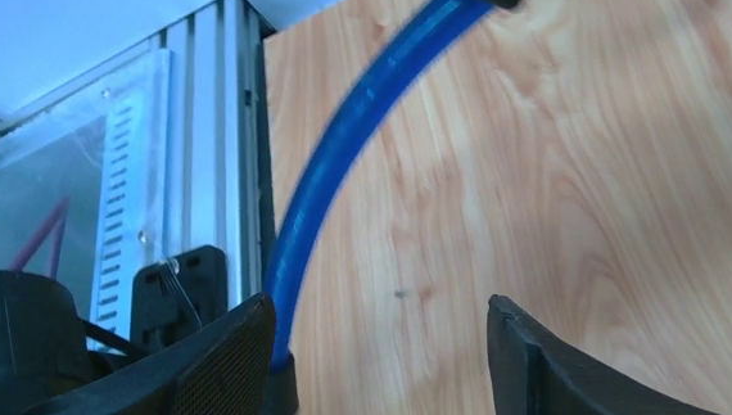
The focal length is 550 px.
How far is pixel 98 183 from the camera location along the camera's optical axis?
44.0 centimetres

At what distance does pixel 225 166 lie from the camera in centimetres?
37.9

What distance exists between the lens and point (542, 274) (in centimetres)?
24.8

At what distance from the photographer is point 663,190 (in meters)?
0.23

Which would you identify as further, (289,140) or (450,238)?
(289,140)

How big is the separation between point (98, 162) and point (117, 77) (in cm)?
7.8

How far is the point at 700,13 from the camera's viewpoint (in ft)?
0.84

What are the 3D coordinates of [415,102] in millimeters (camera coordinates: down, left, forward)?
(-60, -29, 320)

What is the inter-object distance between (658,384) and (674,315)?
2.9cm

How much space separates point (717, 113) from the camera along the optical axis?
0.23m

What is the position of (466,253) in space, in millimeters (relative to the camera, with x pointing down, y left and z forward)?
(23, -50, 270)

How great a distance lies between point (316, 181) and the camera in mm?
163

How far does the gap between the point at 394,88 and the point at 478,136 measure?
0.504ft

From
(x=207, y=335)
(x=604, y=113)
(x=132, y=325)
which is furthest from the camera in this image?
(x=132, y=325)

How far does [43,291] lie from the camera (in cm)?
23.5

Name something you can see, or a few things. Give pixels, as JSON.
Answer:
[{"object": "blue cable", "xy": [340, 150]}]

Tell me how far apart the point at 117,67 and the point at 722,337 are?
475 mm

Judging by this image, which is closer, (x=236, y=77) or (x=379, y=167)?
(x=379, y=167)
